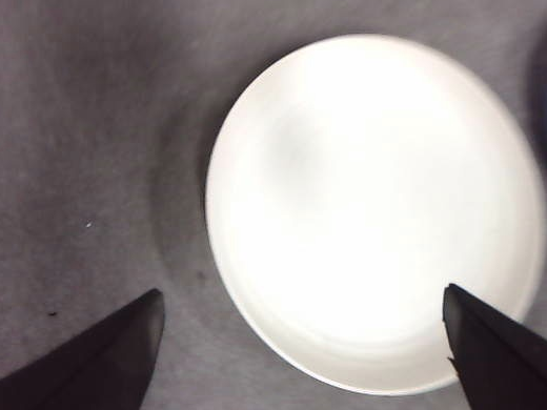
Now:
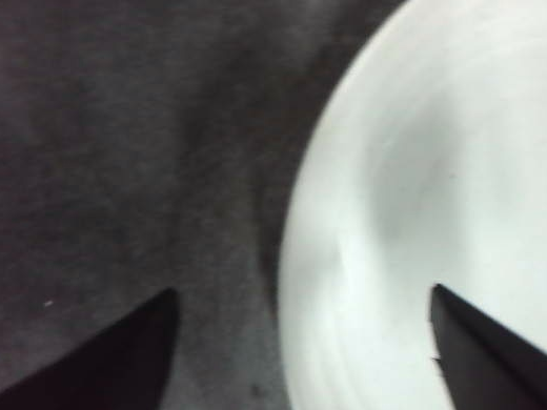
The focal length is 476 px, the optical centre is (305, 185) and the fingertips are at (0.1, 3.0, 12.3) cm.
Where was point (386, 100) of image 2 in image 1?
[258, 118]
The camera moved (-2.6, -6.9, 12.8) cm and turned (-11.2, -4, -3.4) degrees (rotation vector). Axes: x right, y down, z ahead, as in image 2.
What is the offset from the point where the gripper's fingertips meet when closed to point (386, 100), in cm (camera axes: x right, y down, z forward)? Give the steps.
In image 1: (258, 118)
Lens distortion: small
Corrected for the turn = (258, 118) rotated by (11.2, 4, 3.4) degrees = (297, 18)
Parallax in x = 297 - 386 = -89 px
Pixels from centre = 297 - 305 = -8 px
Depth = (focal length * move right - pixels from centre * move ahead) / parallax = (476 * (-2.6) - (-8) * 12.8) / (-89) = (-1237.6 - (-102.4)) / (-89) = -1135.2 / (-89) = 12.8 cm
Right of the camera = (x - centre x) * depth / focal length = (386 - 305) * 12.8 / 476 = 2.2 cm
Down from the camera = (y - centre y) * depth / focal length = (100 - 185) * 12.8 / 476 = -2.3 cm
From the fingertips = (right, down, depth) - fingertips = (2.2, -2.3, 12.8) - (0.1, 3.0, 12.3) = (2.1, -5.3, 0.5) cm
Would the fingertips close on that exact spot? no
